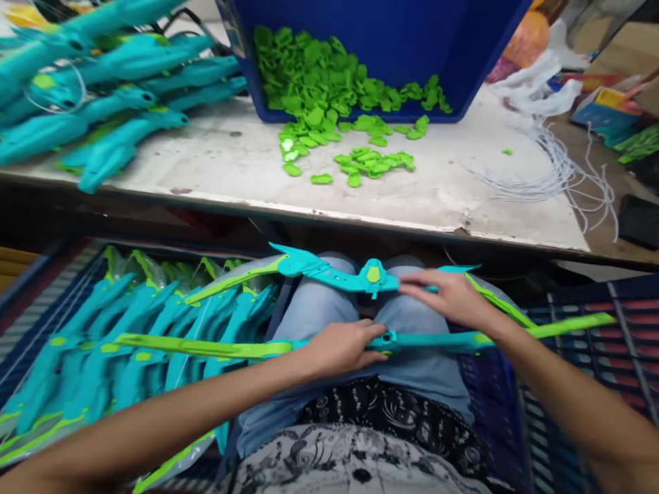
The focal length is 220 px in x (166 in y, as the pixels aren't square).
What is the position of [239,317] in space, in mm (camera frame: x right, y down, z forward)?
(-226, 238, 599)

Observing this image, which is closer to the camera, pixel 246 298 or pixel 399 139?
pixel 399 139

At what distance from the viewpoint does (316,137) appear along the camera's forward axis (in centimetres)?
44.9

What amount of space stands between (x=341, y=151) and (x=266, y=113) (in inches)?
7.05

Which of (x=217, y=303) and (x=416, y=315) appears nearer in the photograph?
(x=416, y=315)

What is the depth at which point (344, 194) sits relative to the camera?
39.3 cm

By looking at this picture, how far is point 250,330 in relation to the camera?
2.200ft

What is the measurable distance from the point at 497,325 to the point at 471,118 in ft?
2.086

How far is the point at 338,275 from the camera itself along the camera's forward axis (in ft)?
1.346

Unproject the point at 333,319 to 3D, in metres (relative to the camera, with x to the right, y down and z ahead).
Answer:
(0.009, 0.176, 0.403)

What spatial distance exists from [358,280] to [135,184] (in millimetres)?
422

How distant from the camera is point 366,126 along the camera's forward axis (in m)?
0.476

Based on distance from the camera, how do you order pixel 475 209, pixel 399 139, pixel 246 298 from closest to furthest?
pixel 475 209 → pixel 399 139 → pixel 246 298

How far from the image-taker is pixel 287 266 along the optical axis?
0.421 meters

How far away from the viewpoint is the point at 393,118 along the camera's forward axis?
1.608 ft

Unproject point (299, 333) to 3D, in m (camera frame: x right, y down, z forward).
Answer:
(-0.049, 0.200, 0.390)

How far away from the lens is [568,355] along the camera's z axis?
14.64 inches

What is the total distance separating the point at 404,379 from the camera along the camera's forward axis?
0.333m

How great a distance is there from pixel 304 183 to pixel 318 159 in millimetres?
85

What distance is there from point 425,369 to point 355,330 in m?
0.181

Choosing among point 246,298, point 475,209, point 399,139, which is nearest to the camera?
point 475,209

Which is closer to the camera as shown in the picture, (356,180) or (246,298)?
(356,180)

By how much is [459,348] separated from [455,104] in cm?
69.6
